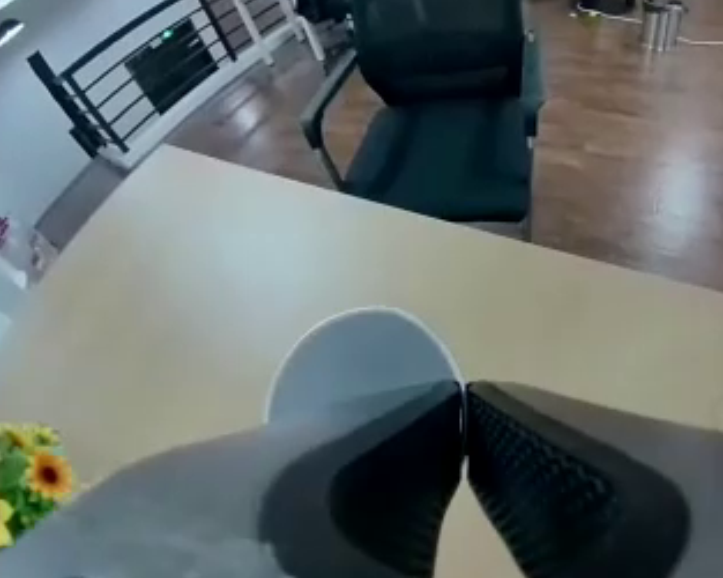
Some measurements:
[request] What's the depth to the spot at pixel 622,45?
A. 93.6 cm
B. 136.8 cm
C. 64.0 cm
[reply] B
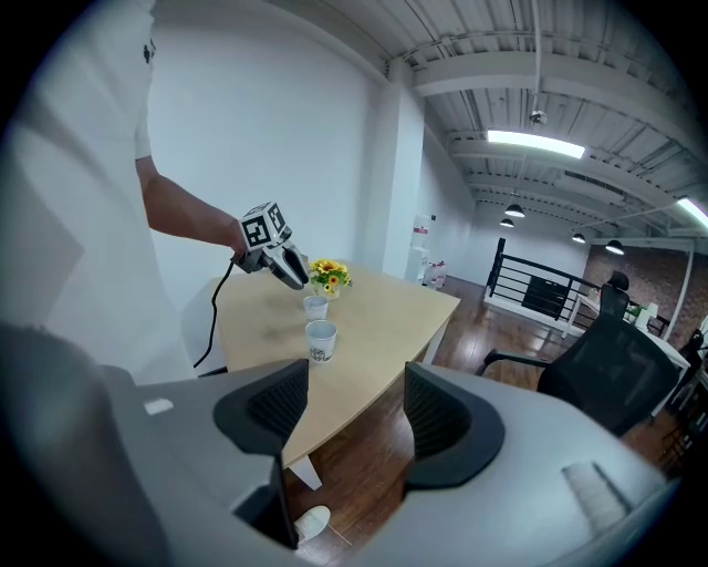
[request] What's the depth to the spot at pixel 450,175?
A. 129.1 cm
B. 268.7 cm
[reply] B
